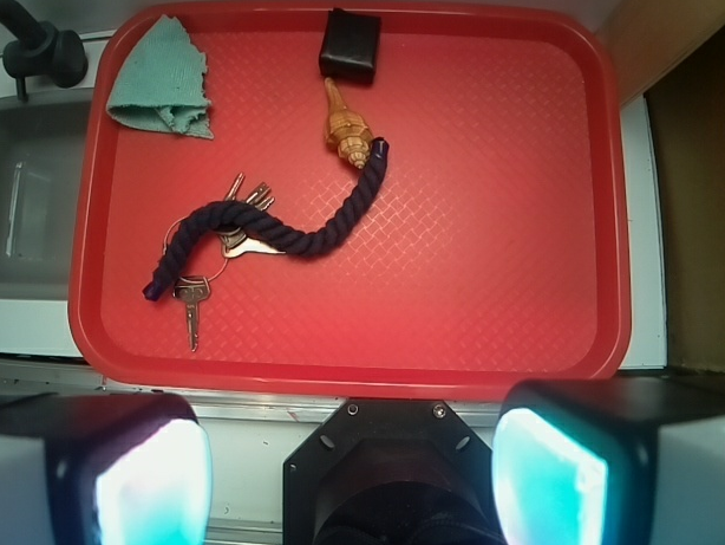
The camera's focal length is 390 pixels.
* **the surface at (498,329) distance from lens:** 296 millimeters
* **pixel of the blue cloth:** (158,83)
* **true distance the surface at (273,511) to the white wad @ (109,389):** no white wad visible
